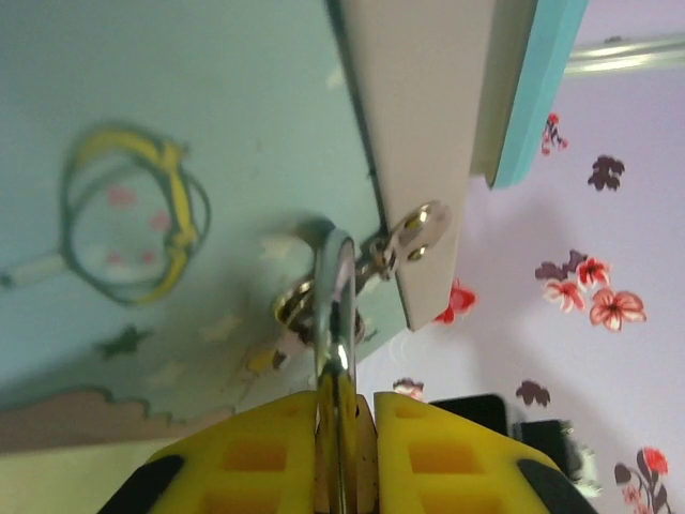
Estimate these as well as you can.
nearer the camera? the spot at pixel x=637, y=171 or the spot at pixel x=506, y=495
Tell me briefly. The spot at pixel x=506, y=495 is the nearer one.
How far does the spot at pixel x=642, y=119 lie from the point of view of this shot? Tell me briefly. Depth: 62.7 centimeters.
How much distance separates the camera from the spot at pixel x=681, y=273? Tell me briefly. It's about 56.4 centimeters away.
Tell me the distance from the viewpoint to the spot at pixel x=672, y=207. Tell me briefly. Around 58.7 centimeters.
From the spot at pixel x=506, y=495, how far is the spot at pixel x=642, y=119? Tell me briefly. It's about 75.3 centimeters.
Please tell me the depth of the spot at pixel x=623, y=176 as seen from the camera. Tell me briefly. About 61.1 centimeters.
